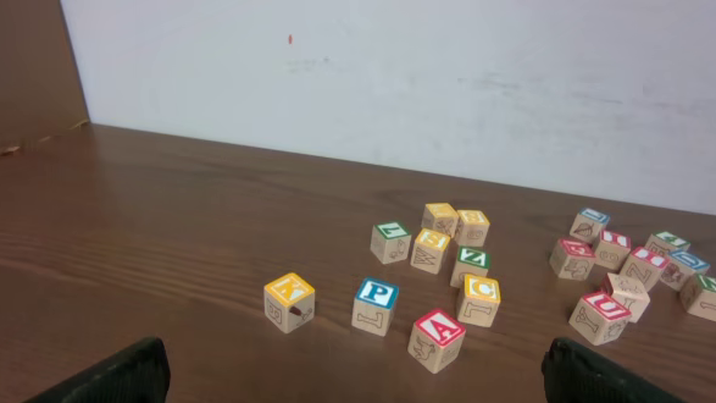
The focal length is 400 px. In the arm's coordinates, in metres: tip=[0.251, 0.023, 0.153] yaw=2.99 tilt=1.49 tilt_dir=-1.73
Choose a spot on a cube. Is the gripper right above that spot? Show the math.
Cube: pixel (438, 331)
Going straight down, the gripper lands: below the image
Offset right in the image ≈ 0.077 m
Offset up in the image ≈ 0.144 m
Image right, in the arm's axes = (cos(yaw), sin(yaw)) = (cos(2.99), sin(2.99)) = (-0.989, 0.151)
Image up, in the arm's axes = (-sin(yaw), cos(yaw)) = (-0.151, -0.989)
Move = offset right × image right + offset up × image up = 0.077 × (-0.989, 0.151) + 0.144 × (-0.151, -0.989) = (-0.098, -0.131) m
Target = tip + move = (0.251, 0.023) + (-0.098, -0.131) = (0.153, -0.108) m
Length of the move = √((-0.098)² + (-0.131)²) = 0.164 m
Lined up (within 0.02 m)? 0.164 ≥ 0.02, so no
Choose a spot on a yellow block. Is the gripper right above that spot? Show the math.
Yellow block: pixel (289, 287)
Going straight down, the gripper lands: below the image
Offset right in the image ≈ -0.038 m
Offset up in the image ≈ 0.179 m
Image right, in the arm's axes = (cos(yaw), sin(yaw)) = (cos(2.99), sin(2.99)) = (-0.989, 0.151)
Image up, in the arm's axes = (-sin(yaw), cos(yaw)) = (-0.151, -0.989)
Move = offset right × image right + offset up × image up = -0.038 × (-0.989, 0.151) + 0.179 × (-0.151, -0.989) = (0.011, -0.183) m
Target = tip + move = (0.251, 0.023) + (0.011, -0.183) = (0.262, -0.160) m
Length of the move = √(0.011² + (-0.183)²) = 0.183 m
Lined up (within 0.02 m)? 0.183 ≥ 0.02, so no
